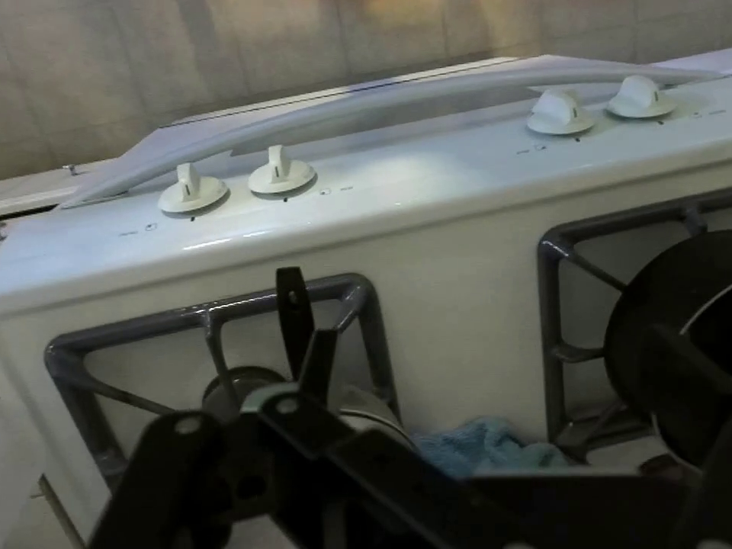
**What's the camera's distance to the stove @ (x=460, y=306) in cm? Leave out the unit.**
48.3

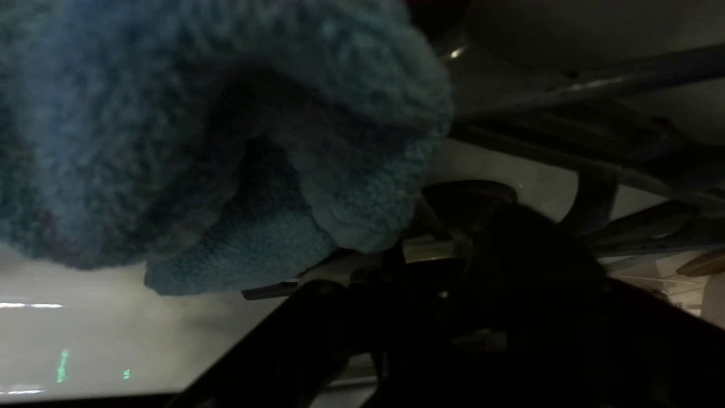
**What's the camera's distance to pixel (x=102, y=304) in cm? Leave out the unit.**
30.6

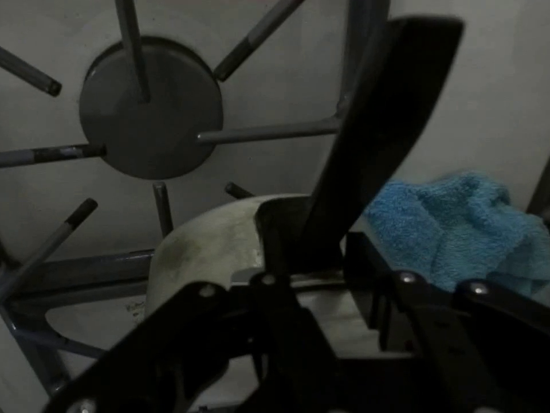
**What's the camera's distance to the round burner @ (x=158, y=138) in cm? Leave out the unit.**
24.5

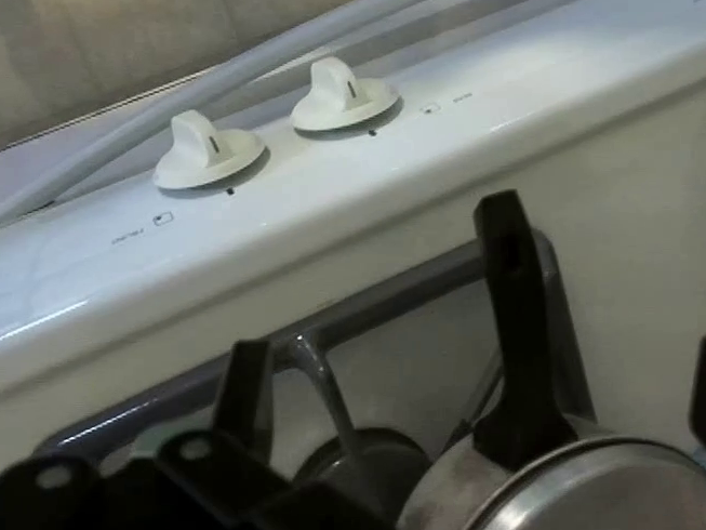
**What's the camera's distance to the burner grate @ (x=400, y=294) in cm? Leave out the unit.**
36.6

